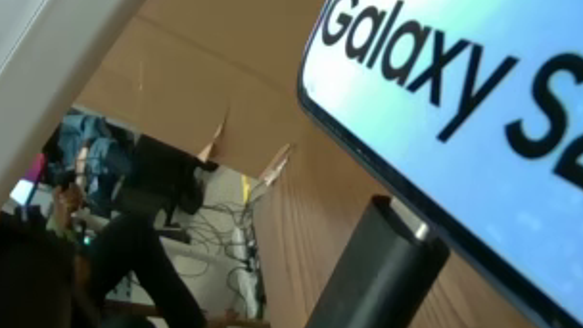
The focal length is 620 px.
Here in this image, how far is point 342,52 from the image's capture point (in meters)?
0.080

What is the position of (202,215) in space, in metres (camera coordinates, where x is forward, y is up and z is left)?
(3.655, -0.301, 0.515)

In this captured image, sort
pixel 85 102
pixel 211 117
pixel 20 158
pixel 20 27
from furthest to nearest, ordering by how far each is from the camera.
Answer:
pixel 211 117 > pixel 85 102 > pixel 20 158 > pixel 20 27

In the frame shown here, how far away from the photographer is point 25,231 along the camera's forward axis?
0.318 meters

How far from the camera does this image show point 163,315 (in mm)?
2128

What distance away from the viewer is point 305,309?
710mm

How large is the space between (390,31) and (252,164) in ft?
2.798

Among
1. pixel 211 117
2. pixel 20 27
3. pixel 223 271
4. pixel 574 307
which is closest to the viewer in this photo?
pixel 574 307

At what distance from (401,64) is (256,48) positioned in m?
0.790

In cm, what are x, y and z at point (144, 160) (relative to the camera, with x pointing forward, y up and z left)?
(366.3, 2.3, 85.1)

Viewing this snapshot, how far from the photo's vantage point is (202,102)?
2.814ft

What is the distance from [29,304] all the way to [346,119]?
0.251 m

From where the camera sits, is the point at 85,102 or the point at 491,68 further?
the point at 85,102

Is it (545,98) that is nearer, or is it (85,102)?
(545,98)

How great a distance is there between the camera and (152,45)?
2.643 ft

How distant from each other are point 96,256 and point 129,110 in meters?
1.427

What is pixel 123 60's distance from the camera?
0.804m

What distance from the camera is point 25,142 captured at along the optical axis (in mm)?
224

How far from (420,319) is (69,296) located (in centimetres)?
32.3

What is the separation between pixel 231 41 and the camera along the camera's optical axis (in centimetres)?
82.9

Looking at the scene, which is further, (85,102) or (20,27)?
(85,102)

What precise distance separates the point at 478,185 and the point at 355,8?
3.8cm

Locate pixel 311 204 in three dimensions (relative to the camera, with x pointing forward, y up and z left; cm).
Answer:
(79.4, -5.1, -2.6)
